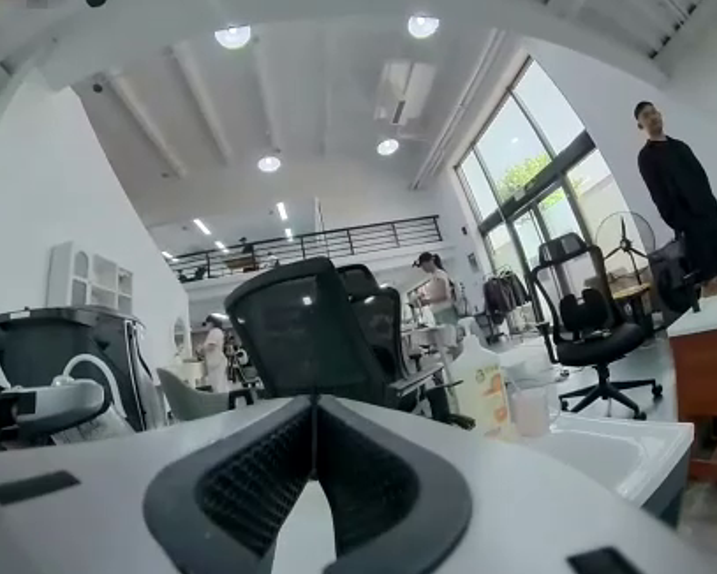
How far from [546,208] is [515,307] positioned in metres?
1.797

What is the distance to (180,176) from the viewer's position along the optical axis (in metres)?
5.191

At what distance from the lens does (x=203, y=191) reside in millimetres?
5246

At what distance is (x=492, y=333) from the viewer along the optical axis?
5.355 meters

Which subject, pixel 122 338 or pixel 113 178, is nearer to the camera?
pixel 122 338

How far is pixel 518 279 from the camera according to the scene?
4.675 m

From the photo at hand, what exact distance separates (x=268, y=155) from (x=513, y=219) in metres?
5.287

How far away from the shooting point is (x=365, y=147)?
19.507 feet

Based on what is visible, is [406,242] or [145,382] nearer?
[145,382]

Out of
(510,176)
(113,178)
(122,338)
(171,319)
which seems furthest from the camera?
(510,176)

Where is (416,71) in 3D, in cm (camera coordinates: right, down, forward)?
(111.9, -366.7, 380.6)

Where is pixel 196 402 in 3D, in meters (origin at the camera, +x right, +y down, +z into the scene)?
(-0.713, 0.536, 1.019)

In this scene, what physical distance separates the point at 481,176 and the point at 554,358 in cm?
483.9

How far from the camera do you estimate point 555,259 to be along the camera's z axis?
1.660 metres

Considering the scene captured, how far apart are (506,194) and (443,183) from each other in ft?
5.499

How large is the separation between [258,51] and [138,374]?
16.400ft

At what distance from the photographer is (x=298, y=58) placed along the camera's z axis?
3664 millimetres

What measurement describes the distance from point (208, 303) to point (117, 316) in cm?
447.2

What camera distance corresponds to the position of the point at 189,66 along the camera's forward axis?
124.31 inches

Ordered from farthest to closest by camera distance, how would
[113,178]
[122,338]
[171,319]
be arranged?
[171,319], [113,178], [122,338]

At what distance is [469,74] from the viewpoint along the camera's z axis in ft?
11.715

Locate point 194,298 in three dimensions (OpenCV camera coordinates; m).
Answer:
(-3.353, 0.269, 4.852)
